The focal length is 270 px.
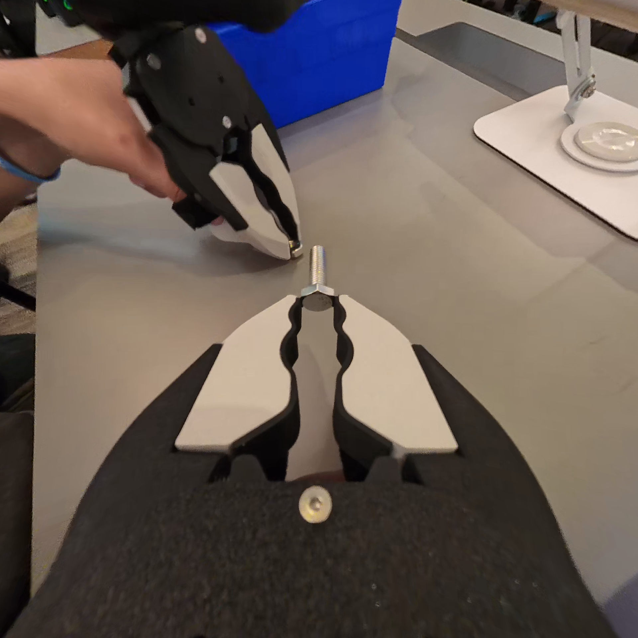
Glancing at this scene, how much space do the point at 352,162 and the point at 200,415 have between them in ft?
1.050

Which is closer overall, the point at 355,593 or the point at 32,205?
the point at 355,593

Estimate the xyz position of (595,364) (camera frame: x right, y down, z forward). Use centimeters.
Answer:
(18.9, 3.1, 18.3)

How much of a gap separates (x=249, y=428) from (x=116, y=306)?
240 mm

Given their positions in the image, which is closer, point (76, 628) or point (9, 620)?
point (76, 628)

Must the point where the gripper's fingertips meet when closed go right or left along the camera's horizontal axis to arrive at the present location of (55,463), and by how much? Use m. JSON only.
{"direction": "left", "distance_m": 0.178}

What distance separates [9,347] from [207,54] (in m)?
0.421

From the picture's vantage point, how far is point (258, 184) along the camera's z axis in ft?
0.698

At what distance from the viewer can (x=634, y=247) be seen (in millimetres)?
223

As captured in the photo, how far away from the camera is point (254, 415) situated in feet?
0.229

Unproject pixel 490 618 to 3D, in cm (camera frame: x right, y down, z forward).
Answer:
(2.4, 4.2, 3.8)

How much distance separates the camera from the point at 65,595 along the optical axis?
4.2 cm

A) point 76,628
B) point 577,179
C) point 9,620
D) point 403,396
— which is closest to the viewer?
point 76,628

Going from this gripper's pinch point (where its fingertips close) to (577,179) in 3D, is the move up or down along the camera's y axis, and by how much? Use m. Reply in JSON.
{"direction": "up", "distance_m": 0.125}

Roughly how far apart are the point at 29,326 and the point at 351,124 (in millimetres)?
1493

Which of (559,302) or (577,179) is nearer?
(559,302)

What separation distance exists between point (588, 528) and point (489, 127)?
374mm

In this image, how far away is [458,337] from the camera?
20.0cm

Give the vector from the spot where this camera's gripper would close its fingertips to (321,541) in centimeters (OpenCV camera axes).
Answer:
(0.1, 4.7, -9.9)

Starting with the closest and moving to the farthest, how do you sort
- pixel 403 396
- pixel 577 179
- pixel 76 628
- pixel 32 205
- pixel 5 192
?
pixel 76 628
pixel 403 396
pixel 5 192
pixel 577 179
pixel 32 205

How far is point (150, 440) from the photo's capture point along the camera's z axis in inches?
2.50

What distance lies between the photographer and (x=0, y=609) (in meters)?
0.177

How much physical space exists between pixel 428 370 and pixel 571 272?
22.3cm

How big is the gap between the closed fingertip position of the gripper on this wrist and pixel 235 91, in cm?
15.0

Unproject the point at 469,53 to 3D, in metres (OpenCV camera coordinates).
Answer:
(0.226, -0.398, 0.402)

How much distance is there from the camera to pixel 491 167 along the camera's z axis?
0.283 m

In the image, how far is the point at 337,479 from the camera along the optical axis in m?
0.164
